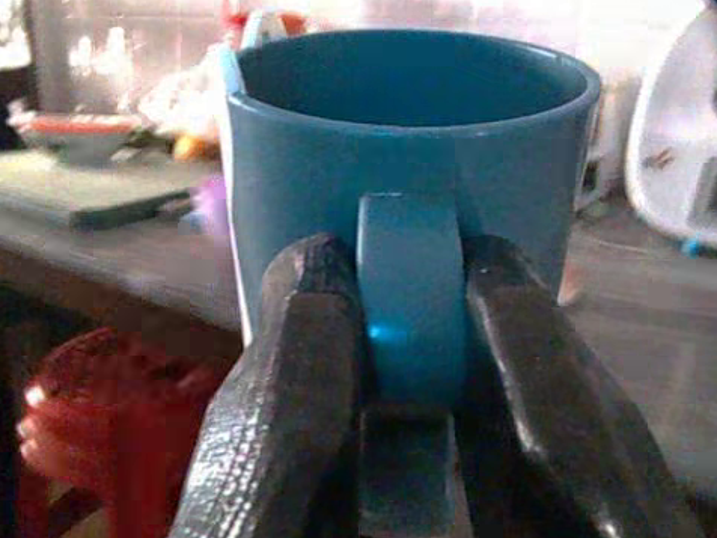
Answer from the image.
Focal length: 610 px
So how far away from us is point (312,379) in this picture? The range from the camera to point (312,379) is 0.062 m.
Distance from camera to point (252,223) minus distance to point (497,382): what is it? In this image, point (252,223) is behind point (497,382) by roughly 0.048 m.
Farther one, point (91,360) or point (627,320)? Comparing point (91,360) with point (627,320), the object at greater depth is point (91,360).
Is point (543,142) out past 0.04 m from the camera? yes
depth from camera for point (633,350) From where the picture was taken, point (633,350) is about 0.417 m away.
